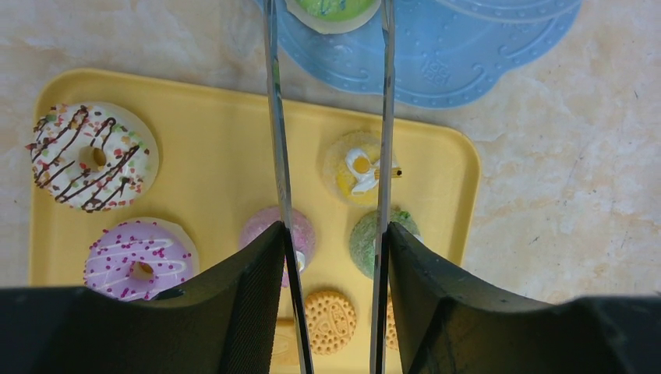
If the camera swivels sideways, in which direction, right or left, does the white chocolate-drizzled donut seen at column 93, row 148 get centred before it is lost?
left

Suppose the image is cut in two down the middle and only the left piece is saved. Is the part of the yellow tray seen at column 207, row 122 in the saved piece?
yes

Which way would you flick the white chocolate-drizzled donut seen at column 93, row 148, right or left from the camera's view, to widen its gap to the green donut seen at column 363, row 233?
left

Should the camera swing left or right to carry the yellow tray seen at column 207, row 122 away from the centre of the view?
right

If the screen darkens row by row starting at the top, which of the green donut seen at column 363, row 233 or the white chocolate-drizzled donut seen at column 93, row 148 goes dark first?
the white chocolate-drizzled donut

